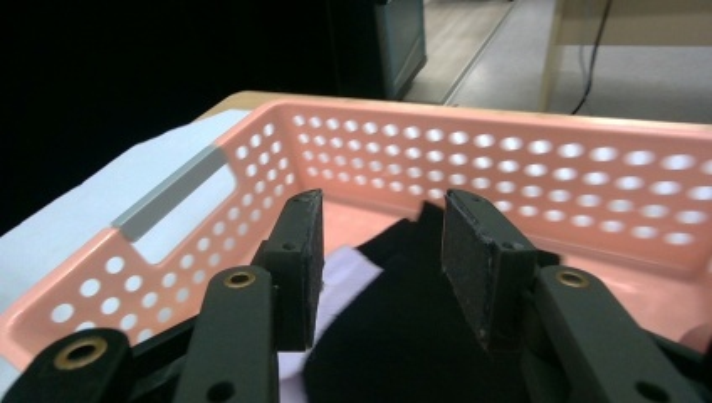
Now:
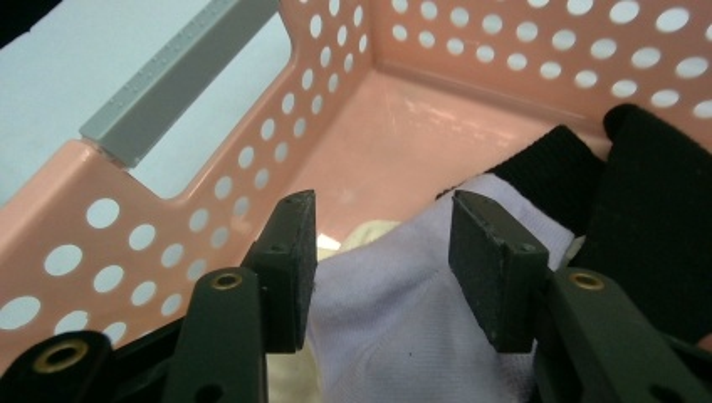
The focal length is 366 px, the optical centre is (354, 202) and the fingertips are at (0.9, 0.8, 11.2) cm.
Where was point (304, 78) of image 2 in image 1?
[245, 198]
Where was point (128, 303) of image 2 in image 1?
[118, 325]
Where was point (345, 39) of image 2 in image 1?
[274, 176]
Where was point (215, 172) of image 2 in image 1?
[182, 250]
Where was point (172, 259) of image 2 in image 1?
[149, 302]
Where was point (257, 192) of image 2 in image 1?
[211, 268]
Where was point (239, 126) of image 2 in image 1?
[200, 224]
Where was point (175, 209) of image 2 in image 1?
[155, 269]
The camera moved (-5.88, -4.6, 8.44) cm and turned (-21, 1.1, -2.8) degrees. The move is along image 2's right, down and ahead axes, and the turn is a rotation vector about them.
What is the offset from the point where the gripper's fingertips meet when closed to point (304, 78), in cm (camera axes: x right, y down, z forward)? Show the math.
In image 1: (245, 198)
Lens distortion: small
With the camera's turn undone = (245, 198) rotated by (21, -1.1, 2.8) degrees = (232, 50)
Parallax in x = 232 - 304 = -72 px
Pixels from centre = 232 - 354 = -122 px
Depth = (focal length * move right - pixels from centre * move ahead) / parallax = (366 * (-5.88) - (-122) * 8.44) / (-72) = (-2152.08 - (-1029.68)) / (-72) = -1122.4 / (-72) = 15.6 cm
Right of the camera = (x - centre x) * depth / focal length = (304 - 354) * 15.6 / 366 = -2.1 cm
Down from the camera = (y - centre y) * depth / focal length = (78 - 202) * 15.6 / 366 = -5.3 cm
From the fingertips = (right, down, depth) - fingertips = (-2.1, -5.3, 15.6) - (0.9, 0.8, 11.2) = (-3.0, -6.1, 4.4) cm
Is that point where the fingertips would close? no
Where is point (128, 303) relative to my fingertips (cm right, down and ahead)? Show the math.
In image 1: (118, 325)
Lens distortion: small
With the camera's turn undone = (118, 325) rotated by (21, -1.1, 2.8) degrees = (117, 176)
Parallax in y = 176 - 303 = -127 px
Pixels from centre = 176 - 202 = -26 px
Depth = (focal length * move down - pixels from centre * move ahead) / parallax = (366 * (-4.6) - (-26) * 8.44) / (-127) = (-1683.6 - (-219.44)) / (-127) = -1464.16 / (-127) = 11.5 cm
Right of the camera = (x - centre x) * depth / focal length = (128 - 354) * 11.5 / 366 = -7.1 cm
Down from the camera = (y - centre y) * depth / focal length = (303 - 202) * 11.5 / 366 = 3.2 cm
From the fingertips = (right, down, depth) - fingertips = (-7.1, 3.2, 11.5) - (0.9, 0.8, 11.2) = (-8.0, 2.4, 0.3) cm
Is that point where the fingertips would close? no
